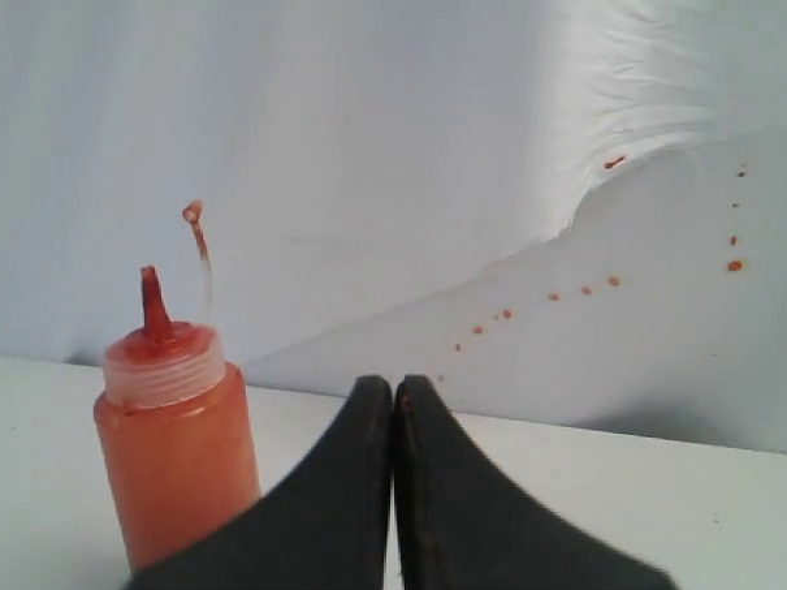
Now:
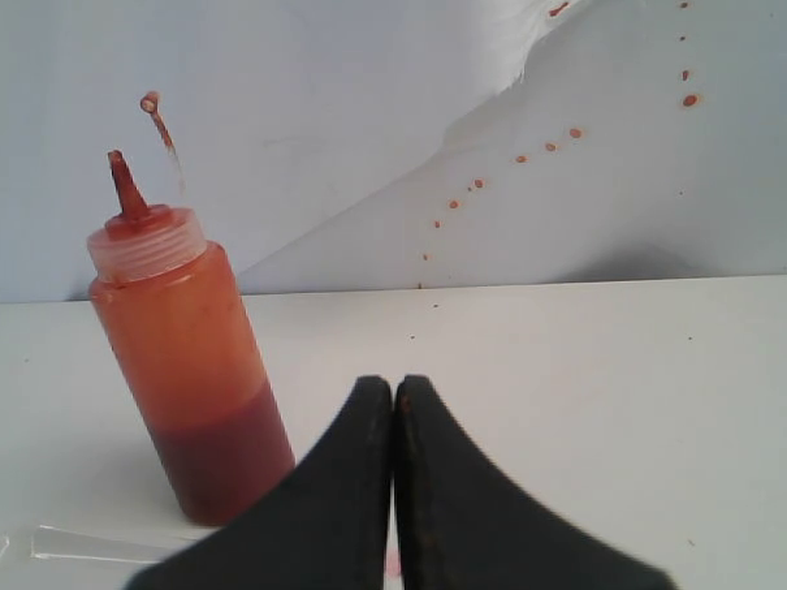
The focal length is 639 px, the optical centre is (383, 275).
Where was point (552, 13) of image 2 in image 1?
[607, 166]
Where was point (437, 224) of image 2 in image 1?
[458, 347]
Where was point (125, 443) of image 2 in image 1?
[100, 548]
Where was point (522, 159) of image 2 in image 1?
[555, 297]
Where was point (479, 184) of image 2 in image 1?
[507, 314]
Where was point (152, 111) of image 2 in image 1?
[194, 221]
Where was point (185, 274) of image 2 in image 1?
[198, 406]
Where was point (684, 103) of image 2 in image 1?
[729, 268]
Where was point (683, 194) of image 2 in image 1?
[719, 359]
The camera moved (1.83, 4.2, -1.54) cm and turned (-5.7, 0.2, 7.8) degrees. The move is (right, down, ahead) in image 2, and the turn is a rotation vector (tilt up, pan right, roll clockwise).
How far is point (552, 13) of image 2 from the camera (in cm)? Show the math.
Match in image 1: (607, 166)
Lens distortion: small
With the camera's turn undone = (607, 166) rotated by (5.7, -0.2, -7.8) degrees = (588, 69)
Disparity in y = 69 − 13 = 56 px
Pixels from centre = 69 − 275 = -206 px
Depth = (focal length × move down − pixels from centre × move ahead) ÷ disparity = (639 × 4.2 − (-206) × (-1.54)) ÷ 56 = (2683.8 − 317.24) ÷ 56 = 2366.56 ÷ 56 = 42.3 cm
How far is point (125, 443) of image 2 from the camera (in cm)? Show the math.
Match in image 1: (100, 548)
Lens distortion: small
With the camera's turn undone = (100, 548) rotated by (5.7, -0.2, -7.8) degrees = (142, 510)
Disparity in y = 510 − 443 = 67 px
Pixels from centre = 510 − 275 = 235 px
Depth = (focal length × move down − pixels from centre × move ahead) ÷ disparity = (639 × 4.2 − 235 × (-1.54)) ÷ 67 = (2683.8 − (-361.9)) ÷ 67 = 3045.7 ÷ 67 = 45.5 cm
